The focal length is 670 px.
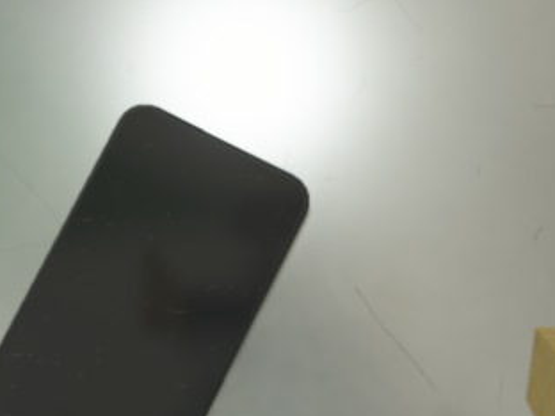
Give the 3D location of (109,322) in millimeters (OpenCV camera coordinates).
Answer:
(-56, 38, 225)

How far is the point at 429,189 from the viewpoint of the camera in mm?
235

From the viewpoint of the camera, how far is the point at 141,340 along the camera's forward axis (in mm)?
225

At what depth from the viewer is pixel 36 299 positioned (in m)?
0.225

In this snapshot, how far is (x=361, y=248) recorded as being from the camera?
0.234 meters

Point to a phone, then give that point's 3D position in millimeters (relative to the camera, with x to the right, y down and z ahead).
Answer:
(120, 345), at (-52, 45, 225)

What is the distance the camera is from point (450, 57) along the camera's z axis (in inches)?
9.26

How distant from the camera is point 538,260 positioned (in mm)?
235

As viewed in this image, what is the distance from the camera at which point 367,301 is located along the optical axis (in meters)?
0.234

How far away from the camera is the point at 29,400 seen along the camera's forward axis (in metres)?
0.224
